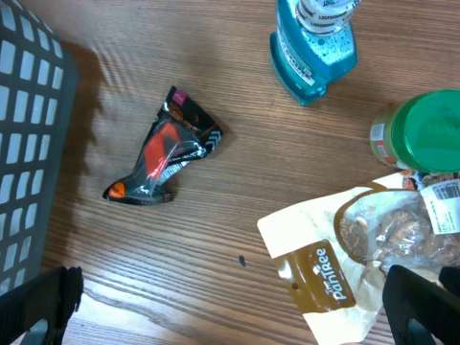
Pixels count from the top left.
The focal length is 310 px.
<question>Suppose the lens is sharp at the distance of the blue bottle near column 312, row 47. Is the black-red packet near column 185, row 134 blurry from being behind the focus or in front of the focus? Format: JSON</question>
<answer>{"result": "behind the focus"}</answer>
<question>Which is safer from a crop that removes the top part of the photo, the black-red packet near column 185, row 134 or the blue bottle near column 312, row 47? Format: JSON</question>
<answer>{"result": "the black-red packet"}</answer>
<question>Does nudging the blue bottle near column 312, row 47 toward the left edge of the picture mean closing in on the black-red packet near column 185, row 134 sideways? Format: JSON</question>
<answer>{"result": "yes"}</answer>
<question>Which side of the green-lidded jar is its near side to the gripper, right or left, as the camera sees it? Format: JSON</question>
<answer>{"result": "left"}</answer>
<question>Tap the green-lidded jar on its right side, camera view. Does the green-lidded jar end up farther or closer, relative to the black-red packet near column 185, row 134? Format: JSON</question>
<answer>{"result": "closer"}</answer>
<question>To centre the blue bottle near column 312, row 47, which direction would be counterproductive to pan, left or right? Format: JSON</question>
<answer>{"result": "left"}</answer>
